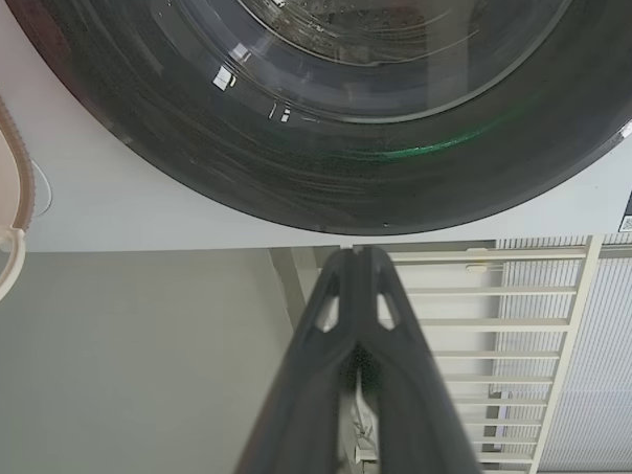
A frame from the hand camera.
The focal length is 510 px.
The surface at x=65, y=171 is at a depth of 48.3cm.
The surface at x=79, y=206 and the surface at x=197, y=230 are 11.7cm apart.
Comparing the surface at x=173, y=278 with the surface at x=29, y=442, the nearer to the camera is the surface at x=29, y=442.
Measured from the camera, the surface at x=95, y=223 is 51.5cm away.
